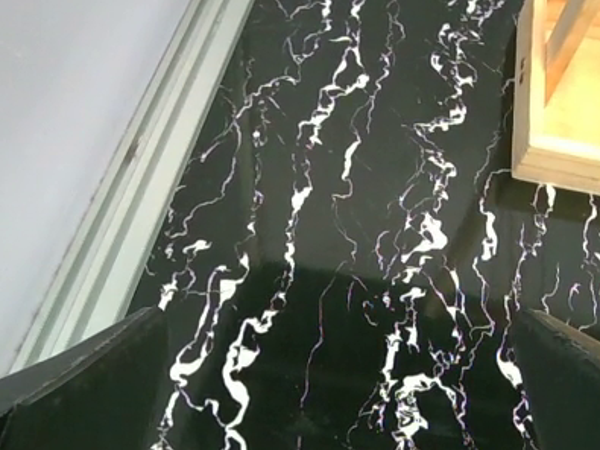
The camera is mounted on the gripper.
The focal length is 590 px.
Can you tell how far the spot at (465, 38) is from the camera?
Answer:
The depth is 66.3 cm.
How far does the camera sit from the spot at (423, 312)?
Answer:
Depth: 49.1 cm.
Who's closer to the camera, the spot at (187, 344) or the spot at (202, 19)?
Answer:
The nearer one is the spot at (187, 344).
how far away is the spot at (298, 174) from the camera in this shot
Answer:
Approximately 56.3 cm.
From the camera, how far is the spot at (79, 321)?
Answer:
It's 49.6 cm away.
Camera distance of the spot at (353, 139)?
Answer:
I'd estimate 58.6 cm.
